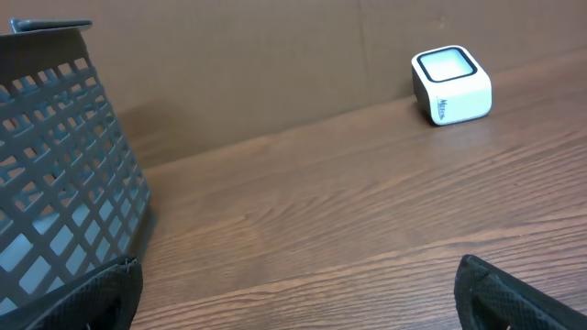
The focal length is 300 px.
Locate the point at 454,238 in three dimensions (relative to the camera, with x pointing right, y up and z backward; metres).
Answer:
(0.154, -0.071, -0.287)

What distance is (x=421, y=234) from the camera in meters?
0.301

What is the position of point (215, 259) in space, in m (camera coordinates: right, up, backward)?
(-0.094, -0.111, -0.351)

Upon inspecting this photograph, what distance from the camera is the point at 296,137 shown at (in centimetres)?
58.0

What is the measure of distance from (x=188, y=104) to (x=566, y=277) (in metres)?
0.606

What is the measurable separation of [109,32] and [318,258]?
1.780ft

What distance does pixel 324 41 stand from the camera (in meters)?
0.557

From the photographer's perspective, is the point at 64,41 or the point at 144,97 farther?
the point at 144,97

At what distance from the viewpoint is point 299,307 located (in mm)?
269

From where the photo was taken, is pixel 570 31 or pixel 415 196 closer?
pixel 415 196

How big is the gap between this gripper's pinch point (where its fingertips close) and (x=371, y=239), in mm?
237

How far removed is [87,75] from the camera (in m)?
0.332

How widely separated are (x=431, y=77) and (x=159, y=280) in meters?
0.478

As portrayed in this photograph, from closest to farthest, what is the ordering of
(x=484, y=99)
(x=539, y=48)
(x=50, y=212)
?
(x=50, y=212)
(x=484, y=99)
(x=539, y=48)

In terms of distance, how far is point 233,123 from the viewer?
24.60 inches

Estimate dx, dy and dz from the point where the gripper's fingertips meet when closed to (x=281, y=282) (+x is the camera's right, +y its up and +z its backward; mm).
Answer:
(-13, -83, -202)

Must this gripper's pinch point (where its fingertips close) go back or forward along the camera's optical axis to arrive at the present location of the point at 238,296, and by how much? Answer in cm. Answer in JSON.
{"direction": "forward", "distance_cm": 20.2}

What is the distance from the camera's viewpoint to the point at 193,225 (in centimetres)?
42.4

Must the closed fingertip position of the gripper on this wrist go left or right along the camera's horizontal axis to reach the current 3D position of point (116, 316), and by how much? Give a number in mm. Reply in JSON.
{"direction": "left", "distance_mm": 48}

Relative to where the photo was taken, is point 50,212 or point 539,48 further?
point 539,48

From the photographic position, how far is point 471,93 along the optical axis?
441 mm

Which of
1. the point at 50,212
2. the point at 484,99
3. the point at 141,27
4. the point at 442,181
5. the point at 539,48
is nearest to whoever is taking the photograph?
the point at 50,212

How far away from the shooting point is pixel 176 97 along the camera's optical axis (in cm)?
59.6

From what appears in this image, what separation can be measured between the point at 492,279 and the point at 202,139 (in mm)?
625

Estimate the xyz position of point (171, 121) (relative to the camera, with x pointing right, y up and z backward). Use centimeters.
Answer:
(-25.8, 9.3, -61.8)

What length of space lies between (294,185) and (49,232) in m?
0.284

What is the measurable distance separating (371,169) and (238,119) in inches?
12.51
